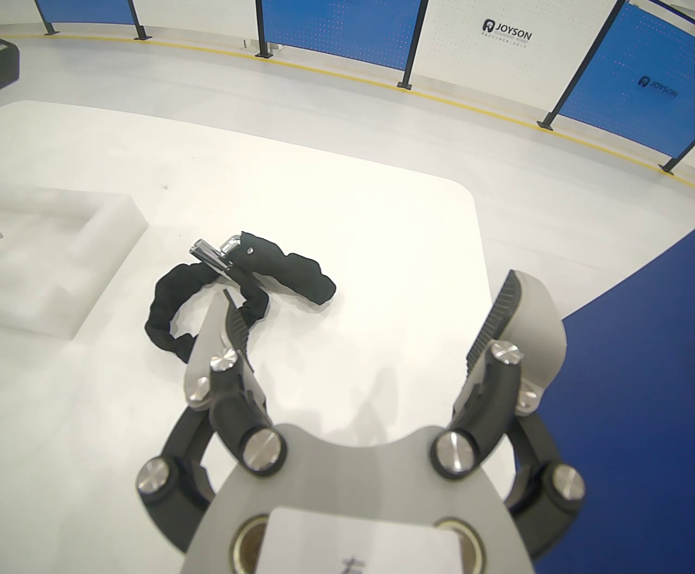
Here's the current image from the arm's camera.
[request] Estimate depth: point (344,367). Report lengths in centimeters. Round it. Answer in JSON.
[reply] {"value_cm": 26}
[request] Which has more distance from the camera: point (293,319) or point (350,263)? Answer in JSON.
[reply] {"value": "point (350,263)"}
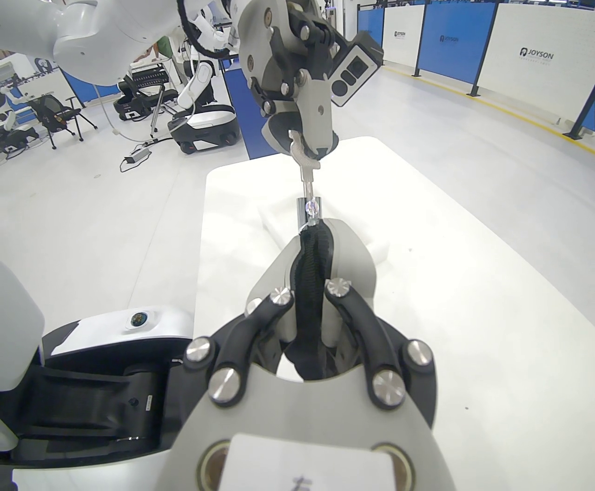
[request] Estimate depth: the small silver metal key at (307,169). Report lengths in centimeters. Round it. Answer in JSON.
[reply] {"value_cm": 15}
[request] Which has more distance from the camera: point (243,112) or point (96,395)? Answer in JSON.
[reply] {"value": "point (243,112)"}
